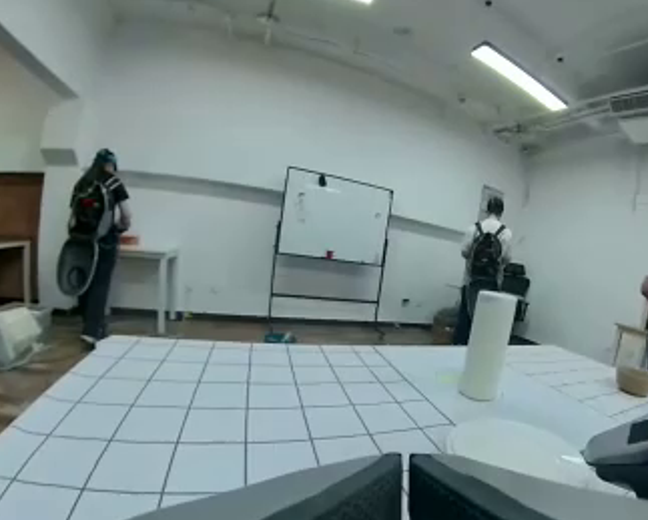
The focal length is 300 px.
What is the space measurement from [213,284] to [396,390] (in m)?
3.28

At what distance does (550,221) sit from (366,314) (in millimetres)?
3022

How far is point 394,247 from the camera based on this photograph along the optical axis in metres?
3.82

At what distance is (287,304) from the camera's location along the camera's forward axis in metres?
3.55

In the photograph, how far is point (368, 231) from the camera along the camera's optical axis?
3503mm

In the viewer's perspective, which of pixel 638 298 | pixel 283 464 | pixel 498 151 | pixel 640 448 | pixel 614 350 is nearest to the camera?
pixel 640 448

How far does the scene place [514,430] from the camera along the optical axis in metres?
0.29

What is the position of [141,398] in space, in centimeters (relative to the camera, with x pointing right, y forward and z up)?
(-23.1, 33.8, -15.8)

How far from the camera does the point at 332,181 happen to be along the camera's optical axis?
3377mm

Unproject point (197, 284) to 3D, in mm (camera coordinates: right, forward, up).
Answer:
(-1401, 3390, -240)

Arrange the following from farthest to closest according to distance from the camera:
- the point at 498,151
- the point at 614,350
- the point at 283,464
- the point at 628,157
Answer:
1. the point at 498,151
2. the point at 628,157
3. the point at 614,350
4. the point at 283,464

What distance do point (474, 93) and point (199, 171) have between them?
3.38m

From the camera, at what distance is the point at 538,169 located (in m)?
3.97

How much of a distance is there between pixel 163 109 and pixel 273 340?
270.3cm

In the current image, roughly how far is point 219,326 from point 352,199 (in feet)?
6.52

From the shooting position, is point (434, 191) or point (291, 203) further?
point (434, 191)

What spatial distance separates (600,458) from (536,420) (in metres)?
0.22

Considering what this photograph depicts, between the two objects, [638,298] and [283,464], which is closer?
[283,464]

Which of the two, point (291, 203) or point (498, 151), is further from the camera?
point (498, 151)

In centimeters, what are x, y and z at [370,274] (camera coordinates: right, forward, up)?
(55.7, 369.7, -16.7)

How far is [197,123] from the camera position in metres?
3.20

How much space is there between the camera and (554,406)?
371 mm

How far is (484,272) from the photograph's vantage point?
251.1 centimetres
